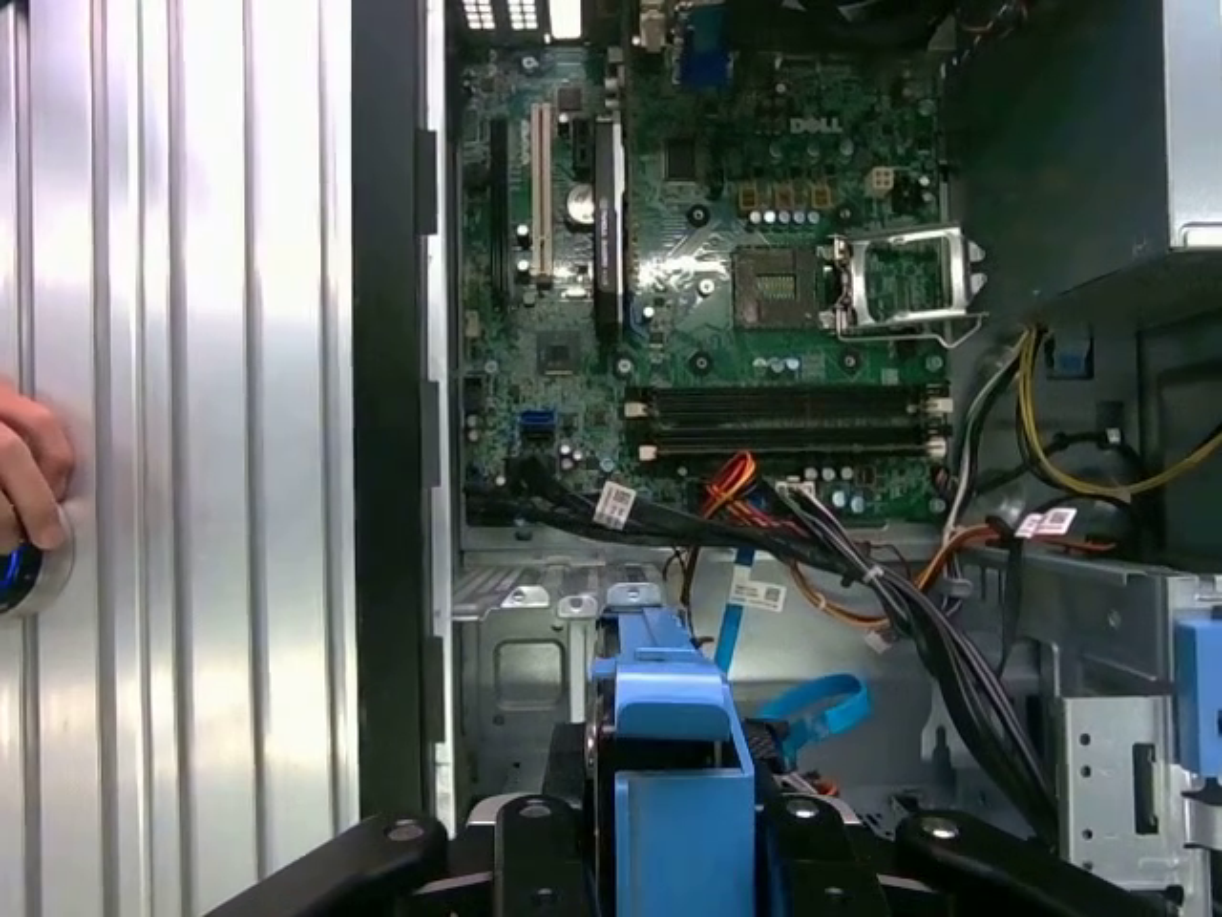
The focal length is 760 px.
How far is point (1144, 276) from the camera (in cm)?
27.7
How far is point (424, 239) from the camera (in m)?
0.23
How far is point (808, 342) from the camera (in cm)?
38.3
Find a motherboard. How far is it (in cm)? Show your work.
Position in the image: (655, 209)
Edges: (704, 71), (704, 478)
Apparent size = 478 − 71 = 407 px
Actual size ≈ 20.6 cm
Depth = focal length × actual size / apparent size = 760 × 20.6 / 407 = 38.5 cm
